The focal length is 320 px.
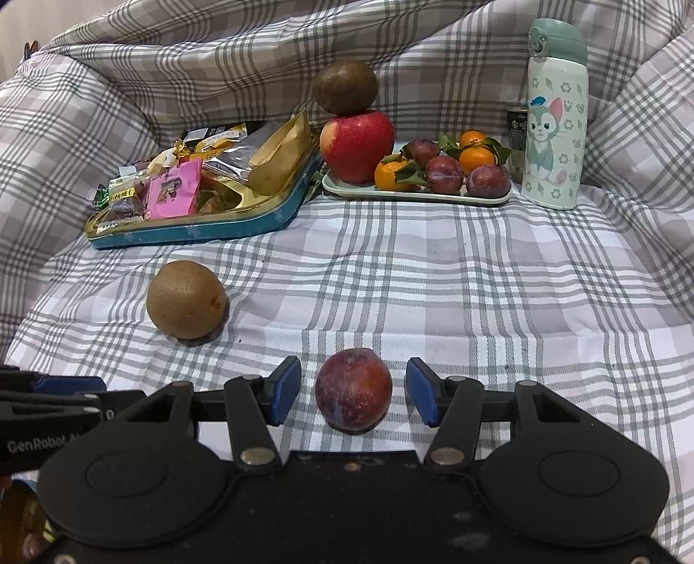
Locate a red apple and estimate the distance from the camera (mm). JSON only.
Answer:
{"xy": [358, 145], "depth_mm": 285}

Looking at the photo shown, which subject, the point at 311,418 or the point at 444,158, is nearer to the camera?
the point at 311,418

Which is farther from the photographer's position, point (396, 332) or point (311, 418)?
point (396, 332)

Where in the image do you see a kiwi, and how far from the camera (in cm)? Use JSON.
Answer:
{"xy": [346, 87], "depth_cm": 26.2}

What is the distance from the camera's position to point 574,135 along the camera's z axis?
22.7 cm

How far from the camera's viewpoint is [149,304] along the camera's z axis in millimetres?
186

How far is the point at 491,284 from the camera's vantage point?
0.701ft

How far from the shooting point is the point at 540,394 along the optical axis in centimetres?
7.8

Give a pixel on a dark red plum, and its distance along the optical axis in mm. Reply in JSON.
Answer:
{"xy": [354, 389], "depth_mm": 142}

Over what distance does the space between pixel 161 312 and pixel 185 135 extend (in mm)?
366

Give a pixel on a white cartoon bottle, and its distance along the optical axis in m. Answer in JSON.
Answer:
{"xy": [555, 117], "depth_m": 0.225}

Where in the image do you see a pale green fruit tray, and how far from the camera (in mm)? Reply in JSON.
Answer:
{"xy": [417, 196], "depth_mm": 284}

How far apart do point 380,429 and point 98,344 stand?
0.238 m

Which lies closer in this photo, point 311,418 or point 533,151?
point 311,418

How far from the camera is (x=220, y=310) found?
20.4 cm

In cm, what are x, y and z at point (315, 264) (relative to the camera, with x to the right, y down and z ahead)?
(-3.0, -1.5, 24.6)

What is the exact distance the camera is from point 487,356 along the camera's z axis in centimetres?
17.3

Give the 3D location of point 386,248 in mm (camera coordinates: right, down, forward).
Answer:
(24, -29, 251)

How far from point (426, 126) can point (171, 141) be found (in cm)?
39.8

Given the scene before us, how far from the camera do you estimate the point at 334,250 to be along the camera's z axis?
25.5 cm

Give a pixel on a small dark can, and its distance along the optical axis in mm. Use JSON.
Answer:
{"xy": [517, 139], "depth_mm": 308}

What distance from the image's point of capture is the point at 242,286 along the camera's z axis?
23.6cm

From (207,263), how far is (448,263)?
196mm
